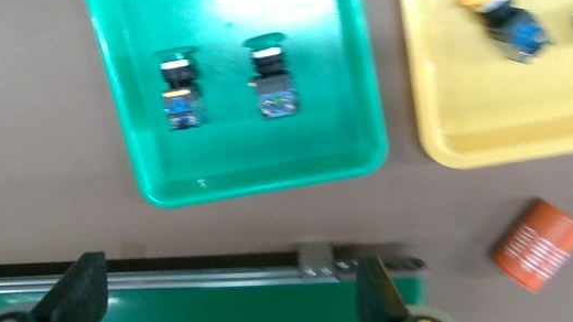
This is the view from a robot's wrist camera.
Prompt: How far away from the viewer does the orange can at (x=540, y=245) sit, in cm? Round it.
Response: About 40 cm.

